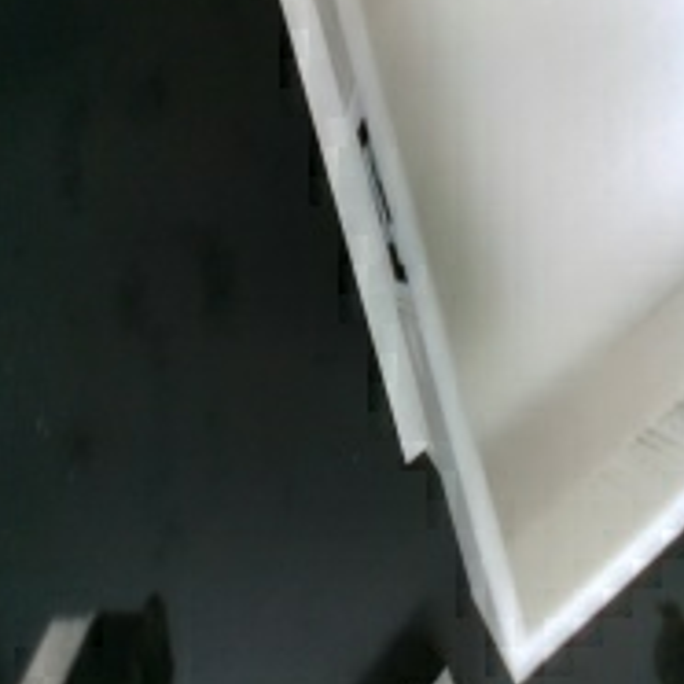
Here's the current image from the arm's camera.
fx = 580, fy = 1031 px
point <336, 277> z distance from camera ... 225 mm
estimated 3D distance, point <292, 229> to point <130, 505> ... 84 mm
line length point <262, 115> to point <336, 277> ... 44 mm
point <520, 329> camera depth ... 203 mm
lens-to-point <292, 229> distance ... 223 mm
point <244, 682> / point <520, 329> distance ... 129 mm
